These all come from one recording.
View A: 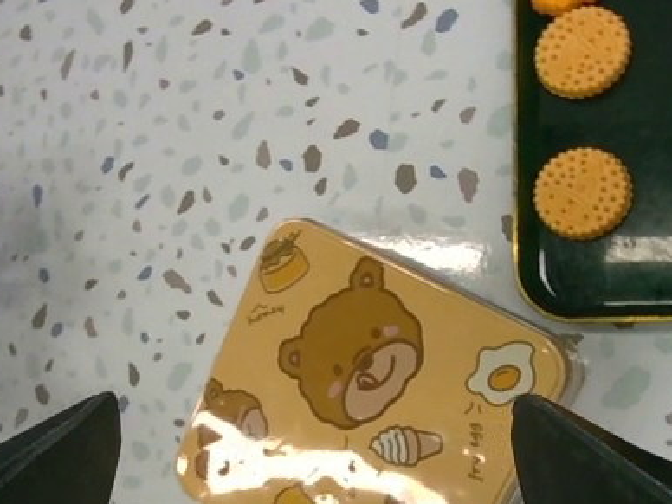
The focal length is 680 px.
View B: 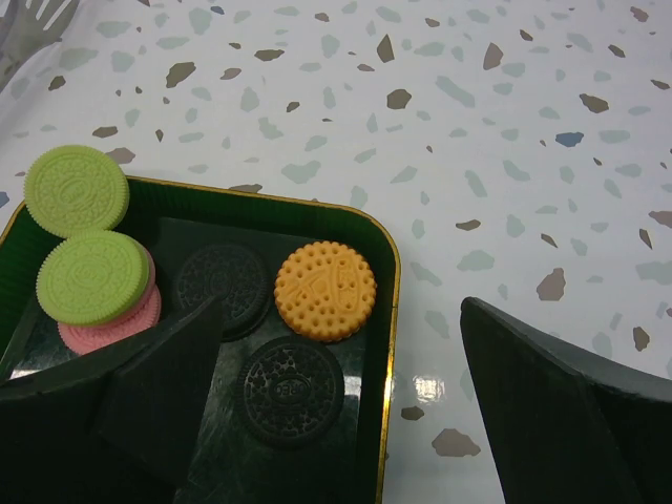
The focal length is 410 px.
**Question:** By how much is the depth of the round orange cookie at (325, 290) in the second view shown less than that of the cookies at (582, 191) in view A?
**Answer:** 163mm

